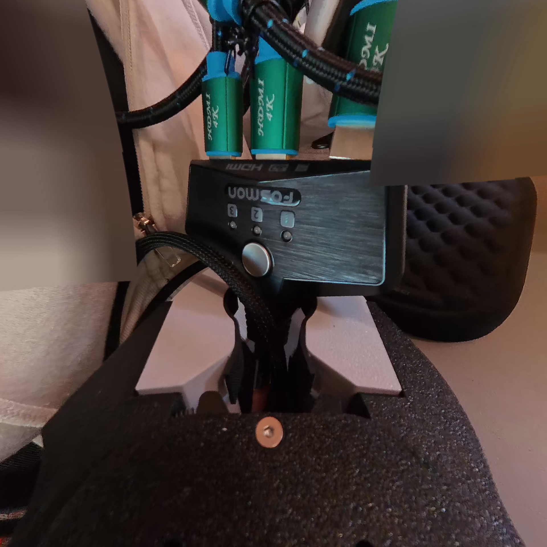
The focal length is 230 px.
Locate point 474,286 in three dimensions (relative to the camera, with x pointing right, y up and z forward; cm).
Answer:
(12.2, -0.8, 13.9)

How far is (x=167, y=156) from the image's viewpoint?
13.2cm

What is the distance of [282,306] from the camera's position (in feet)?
0.301

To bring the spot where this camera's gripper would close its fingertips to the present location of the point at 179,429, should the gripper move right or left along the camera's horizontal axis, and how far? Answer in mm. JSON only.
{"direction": "left", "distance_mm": 19}

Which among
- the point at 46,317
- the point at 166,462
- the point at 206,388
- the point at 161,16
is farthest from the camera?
the point at 161,16

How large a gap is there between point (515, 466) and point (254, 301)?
138 millimetres

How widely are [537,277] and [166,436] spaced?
0.725 feet

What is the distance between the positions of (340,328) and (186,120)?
0.492ft

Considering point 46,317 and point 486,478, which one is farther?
point 46,317

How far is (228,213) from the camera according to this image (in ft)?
0.293

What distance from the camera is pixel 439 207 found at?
18.4cm

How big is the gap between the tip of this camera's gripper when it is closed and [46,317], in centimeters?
10.9

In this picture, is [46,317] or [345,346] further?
[46,317]

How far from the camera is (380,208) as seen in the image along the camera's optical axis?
2.55 inches

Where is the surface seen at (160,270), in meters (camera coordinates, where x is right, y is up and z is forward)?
(-0.065, 0.002, 0.131)

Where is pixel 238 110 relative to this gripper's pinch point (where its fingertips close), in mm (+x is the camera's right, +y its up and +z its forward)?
(-11, 51, -61)

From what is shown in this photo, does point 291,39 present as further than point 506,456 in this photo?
No

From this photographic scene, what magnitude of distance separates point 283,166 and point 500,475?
161 millimetres

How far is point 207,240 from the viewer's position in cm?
9.9

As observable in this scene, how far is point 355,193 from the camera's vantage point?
2.62 inches

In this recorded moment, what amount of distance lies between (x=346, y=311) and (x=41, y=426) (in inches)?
5.83

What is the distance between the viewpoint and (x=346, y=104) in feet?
0.216

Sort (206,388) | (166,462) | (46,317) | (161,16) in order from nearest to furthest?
1. (166,462)
2. (206,388)
3. (46,317)
4. (161,16)

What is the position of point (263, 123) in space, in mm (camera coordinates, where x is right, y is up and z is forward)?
(-3, 50, 76)

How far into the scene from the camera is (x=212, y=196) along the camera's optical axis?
91 millimetres

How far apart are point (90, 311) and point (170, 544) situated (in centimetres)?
10.4

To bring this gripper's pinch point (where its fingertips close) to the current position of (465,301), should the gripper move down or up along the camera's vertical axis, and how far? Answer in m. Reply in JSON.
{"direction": "down", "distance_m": 0.025}
